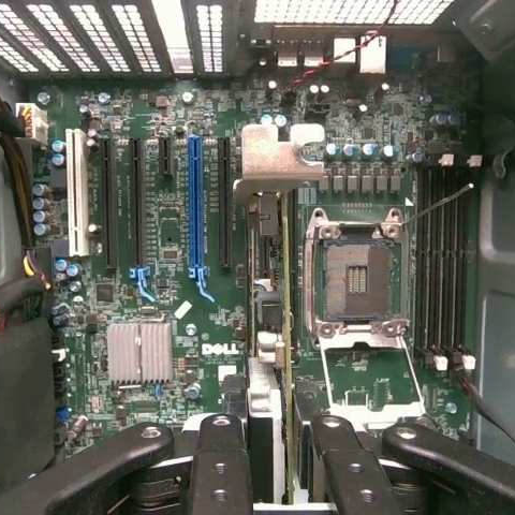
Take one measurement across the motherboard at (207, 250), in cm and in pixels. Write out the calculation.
Actual size ≈ 30.4 cm
Edges: (55, 257), (475, 239)
Size in pixels = sqrt((475 - 55)^2 + (257 - 239)^2) = 420 px
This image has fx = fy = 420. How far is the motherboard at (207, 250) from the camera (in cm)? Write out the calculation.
Depth = focal length * actual size / size in pixels = 420 * 30.4 / 420 = 30.4 cm
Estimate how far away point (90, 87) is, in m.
0.293
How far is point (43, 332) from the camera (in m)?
0.271
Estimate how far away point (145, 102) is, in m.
0.295
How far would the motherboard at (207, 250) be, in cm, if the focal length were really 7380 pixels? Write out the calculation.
Depth = focal length * actual size / size in pixels = 7380 * 30.4 / 420 = 534.2 cm
